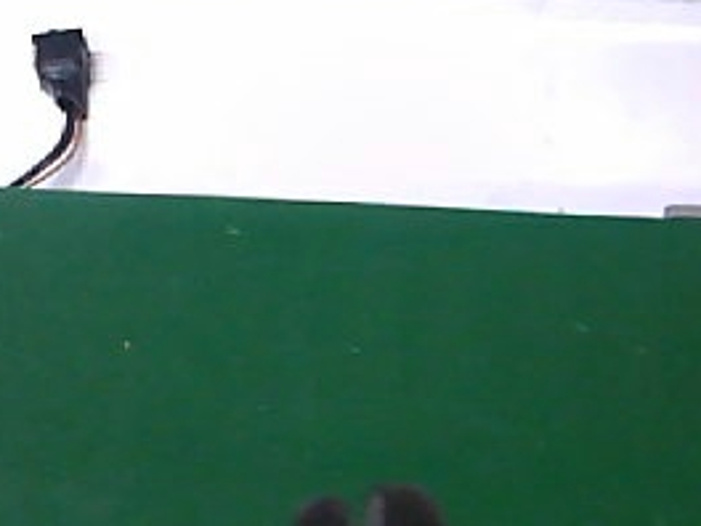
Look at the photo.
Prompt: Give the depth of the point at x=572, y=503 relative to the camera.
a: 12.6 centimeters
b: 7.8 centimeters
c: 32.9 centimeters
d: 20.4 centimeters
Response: c

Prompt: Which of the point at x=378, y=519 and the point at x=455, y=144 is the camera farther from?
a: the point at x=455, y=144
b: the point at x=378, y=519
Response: a

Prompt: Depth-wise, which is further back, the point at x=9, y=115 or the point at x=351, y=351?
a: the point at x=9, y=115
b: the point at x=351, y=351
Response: a

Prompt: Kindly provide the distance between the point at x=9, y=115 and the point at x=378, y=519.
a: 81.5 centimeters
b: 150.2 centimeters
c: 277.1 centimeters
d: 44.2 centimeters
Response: d

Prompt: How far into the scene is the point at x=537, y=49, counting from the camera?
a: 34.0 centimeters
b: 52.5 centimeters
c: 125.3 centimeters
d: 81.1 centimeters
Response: b

